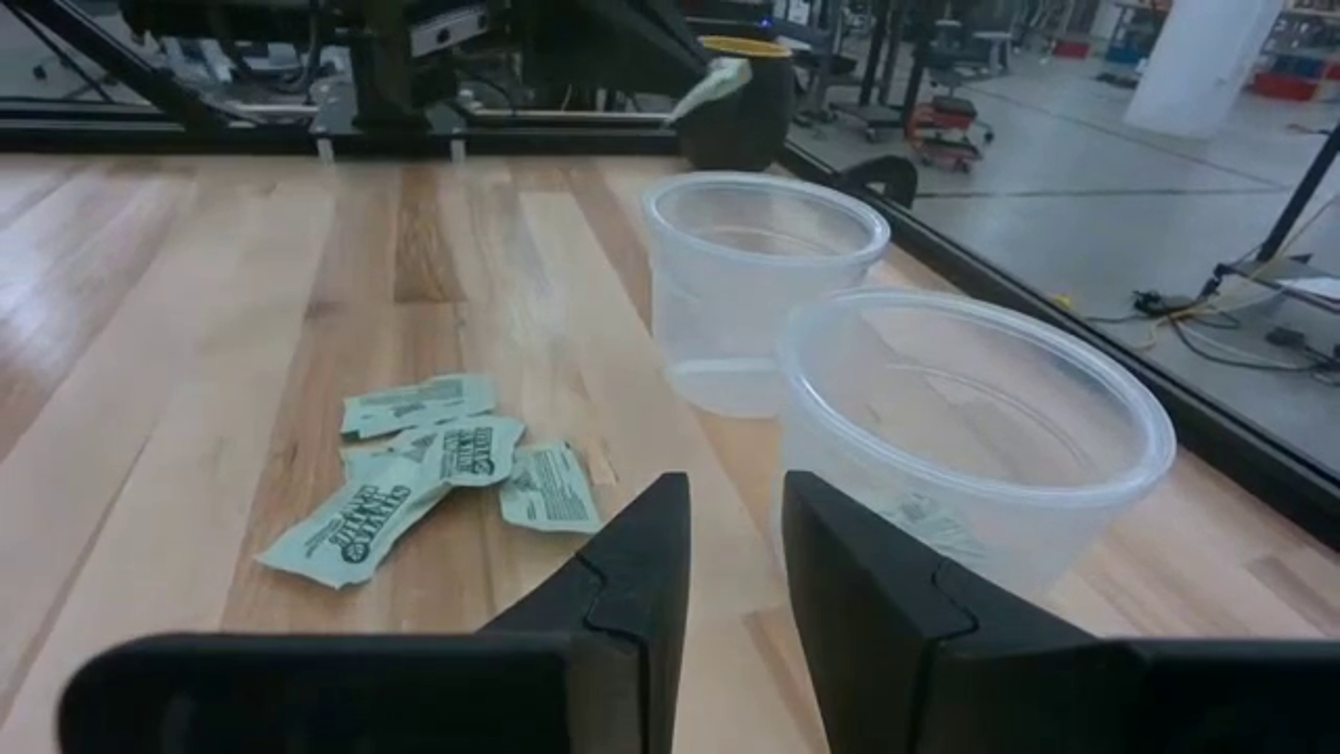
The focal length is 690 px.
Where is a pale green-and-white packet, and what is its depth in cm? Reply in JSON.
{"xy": [547, 491], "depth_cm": 26.4}
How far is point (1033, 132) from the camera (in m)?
4.210
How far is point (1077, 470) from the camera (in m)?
0.216
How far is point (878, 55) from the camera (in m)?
3.677
